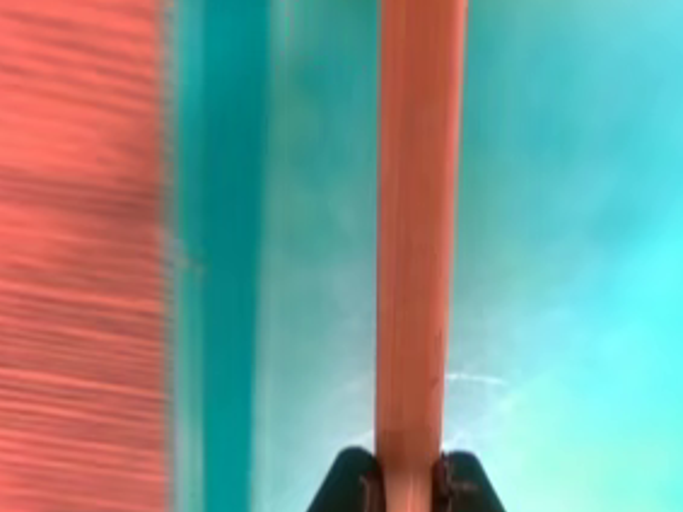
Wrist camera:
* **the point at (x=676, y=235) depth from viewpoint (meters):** 0.158
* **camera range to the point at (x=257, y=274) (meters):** 0.175
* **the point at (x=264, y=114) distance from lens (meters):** 0.161
